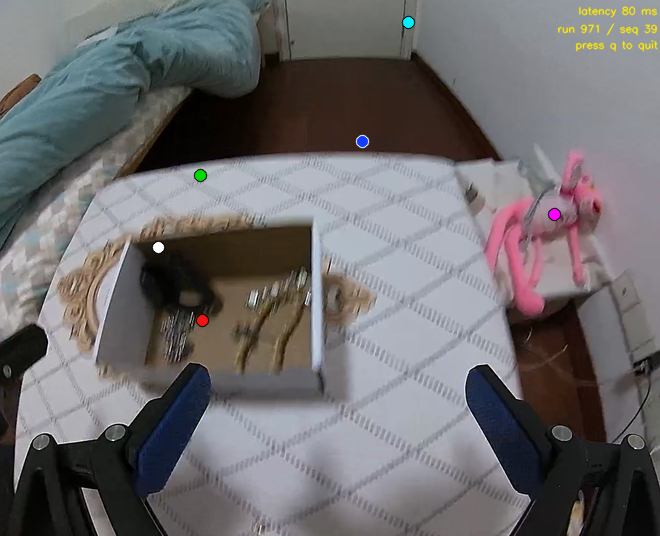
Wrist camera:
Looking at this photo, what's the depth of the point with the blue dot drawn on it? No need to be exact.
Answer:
118 cm
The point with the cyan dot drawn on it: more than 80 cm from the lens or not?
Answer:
yes
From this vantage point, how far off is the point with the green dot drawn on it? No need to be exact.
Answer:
39 cm
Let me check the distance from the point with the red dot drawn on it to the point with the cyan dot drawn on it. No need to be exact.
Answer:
224 cm
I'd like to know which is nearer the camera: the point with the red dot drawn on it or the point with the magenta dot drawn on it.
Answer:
the point with the red dot drawn on it
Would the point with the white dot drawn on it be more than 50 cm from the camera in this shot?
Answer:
no
